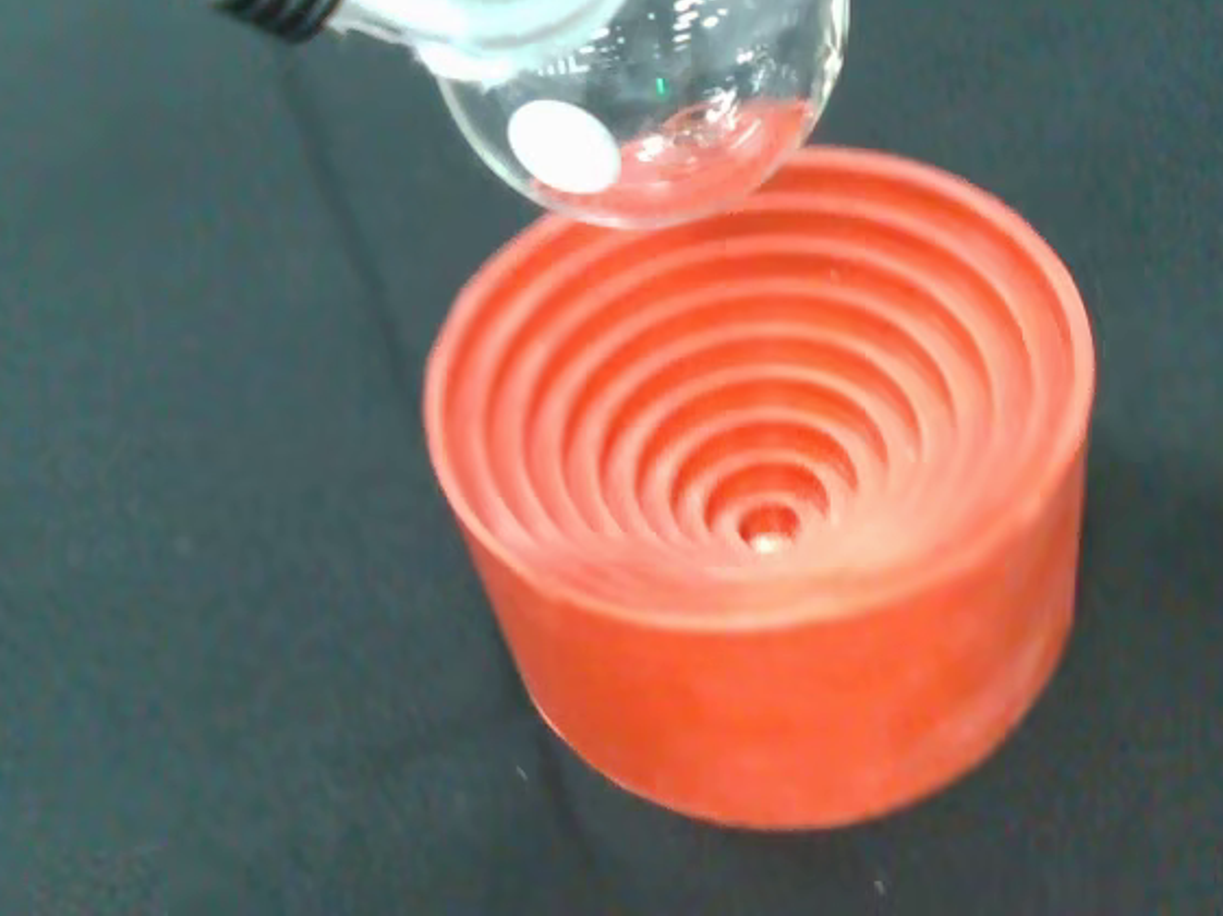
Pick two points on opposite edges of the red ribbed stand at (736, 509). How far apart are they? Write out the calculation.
True size ≈ 8.4 cm
Endpoints: (479, 575), (1086, 421)
Size in pixels = √((1086 - 479)² + (575 - 421)²) = 626 px
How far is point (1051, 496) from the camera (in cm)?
16.9
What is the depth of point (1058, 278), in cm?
18.9
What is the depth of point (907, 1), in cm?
33.0
